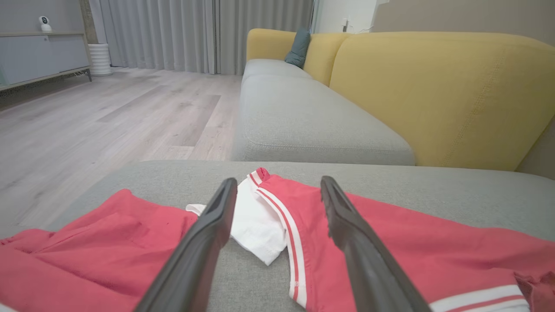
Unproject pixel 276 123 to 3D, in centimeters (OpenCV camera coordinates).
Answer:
(-0.3, -12.8, 64.7)

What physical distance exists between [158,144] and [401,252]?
1.293 m

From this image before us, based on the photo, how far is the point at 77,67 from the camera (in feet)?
6.817

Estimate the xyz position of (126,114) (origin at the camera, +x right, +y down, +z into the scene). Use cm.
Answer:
(-112.6, -38.5, 155.1)

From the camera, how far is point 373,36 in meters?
1.056

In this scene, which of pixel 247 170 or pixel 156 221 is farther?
pixel 247 170

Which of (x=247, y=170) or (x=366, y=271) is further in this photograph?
(x=247, y=170)

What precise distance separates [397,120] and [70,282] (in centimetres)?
92.4

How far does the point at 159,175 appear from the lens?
357 mm

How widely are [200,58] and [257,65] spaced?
182.3cm

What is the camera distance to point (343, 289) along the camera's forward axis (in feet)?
0.636

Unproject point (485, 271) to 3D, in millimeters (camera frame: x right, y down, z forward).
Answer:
(217, 110, 208)

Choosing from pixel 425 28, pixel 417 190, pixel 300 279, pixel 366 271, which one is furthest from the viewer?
pixel 425 28

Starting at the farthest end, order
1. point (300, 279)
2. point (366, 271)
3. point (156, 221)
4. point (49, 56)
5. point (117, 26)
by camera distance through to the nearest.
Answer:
1. point (117, 26)
2. point (49, 56)
3. point (156, 221)
4. point (300, 279)
5. point (366, 271)

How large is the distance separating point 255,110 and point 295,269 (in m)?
0.627

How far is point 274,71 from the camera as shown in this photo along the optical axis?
65.20 inches

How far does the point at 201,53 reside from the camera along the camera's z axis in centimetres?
323.8

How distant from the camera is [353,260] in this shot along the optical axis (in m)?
0.069

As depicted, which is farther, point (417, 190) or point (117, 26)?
point (117, 26)

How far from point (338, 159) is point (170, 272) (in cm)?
57.6

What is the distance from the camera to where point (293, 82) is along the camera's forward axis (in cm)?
127.7

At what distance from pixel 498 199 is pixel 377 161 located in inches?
11.31

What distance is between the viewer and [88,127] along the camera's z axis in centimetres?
129.5
